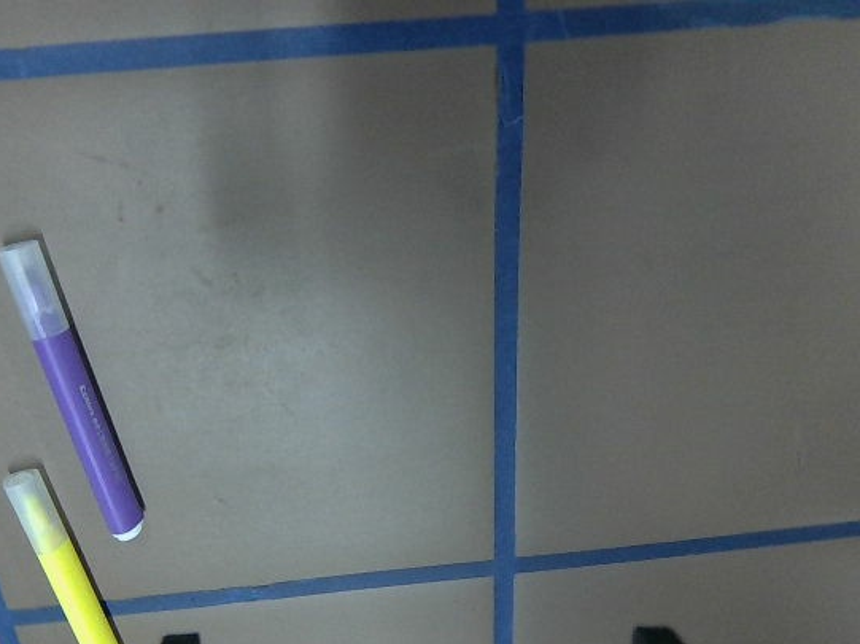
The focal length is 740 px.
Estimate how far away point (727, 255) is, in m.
0.30
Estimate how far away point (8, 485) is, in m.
0.31
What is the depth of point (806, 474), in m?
0.34
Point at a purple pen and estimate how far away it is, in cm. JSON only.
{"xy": [24, 266], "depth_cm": 27.8}
